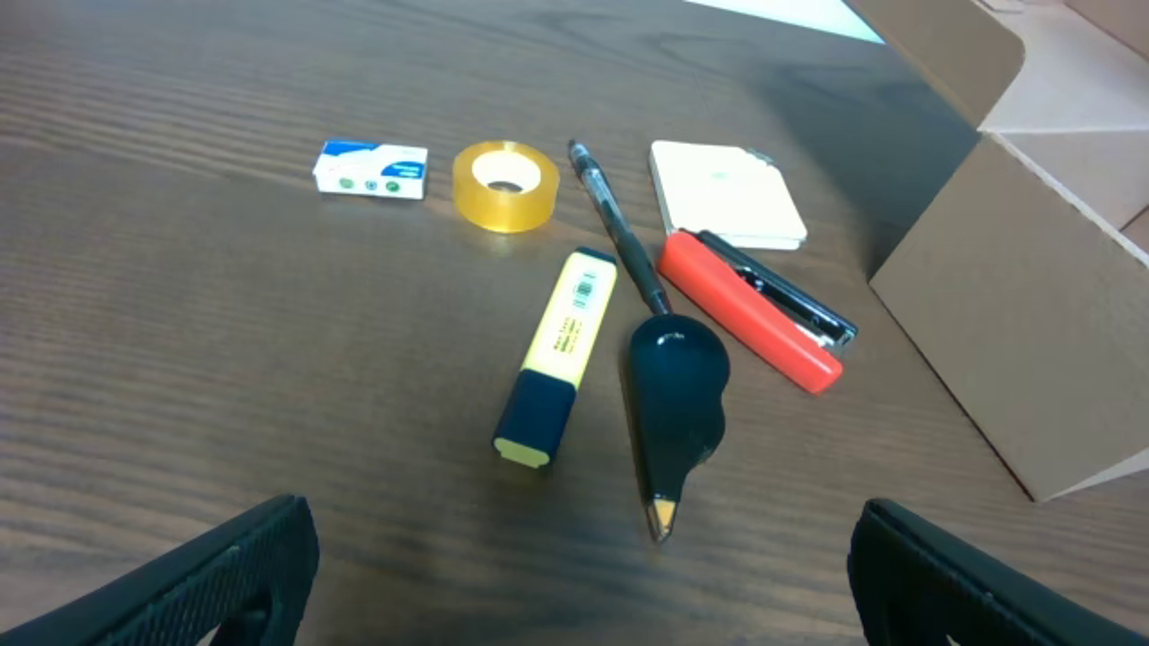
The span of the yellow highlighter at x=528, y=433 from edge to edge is 2.4 cm.
